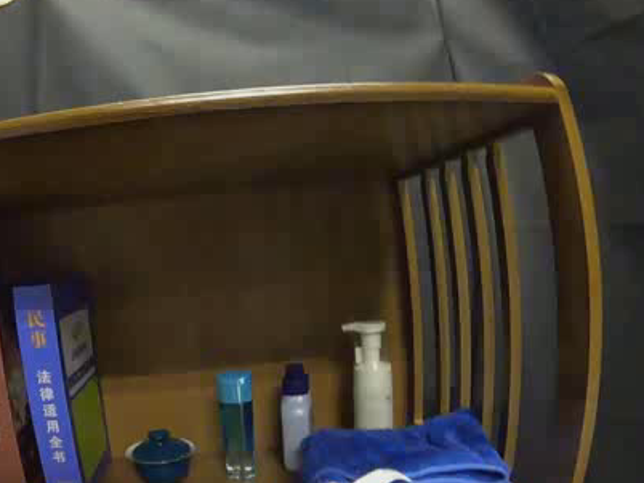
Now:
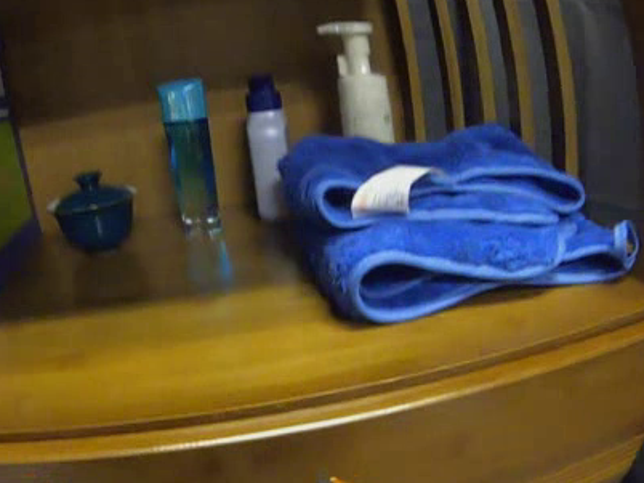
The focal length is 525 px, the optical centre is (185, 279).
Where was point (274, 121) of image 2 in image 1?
[302, 403]
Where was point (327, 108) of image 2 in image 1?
[344, 383]
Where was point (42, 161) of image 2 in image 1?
[118, 404]
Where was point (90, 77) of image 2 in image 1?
[163, 339]
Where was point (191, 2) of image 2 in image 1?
[246, 281]
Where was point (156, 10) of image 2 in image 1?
[218, 287]
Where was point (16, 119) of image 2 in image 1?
[100, 371]
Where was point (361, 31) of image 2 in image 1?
[375, 329]
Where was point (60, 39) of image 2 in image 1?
[140, 305]
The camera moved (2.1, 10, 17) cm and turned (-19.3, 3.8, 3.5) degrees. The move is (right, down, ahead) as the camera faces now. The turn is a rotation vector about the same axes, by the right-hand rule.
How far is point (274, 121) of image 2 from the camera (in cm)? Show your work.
Match in image 1: (302, 403)
Lens distortion: too large to triangulate
Estimated depth ≈ 42.5 cm
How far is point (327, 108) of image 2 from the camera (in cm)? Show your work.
Match in image 1: (344, 383)
Lens distortion: too large to triangulate
Estimated depth ≈ 50.5 cm
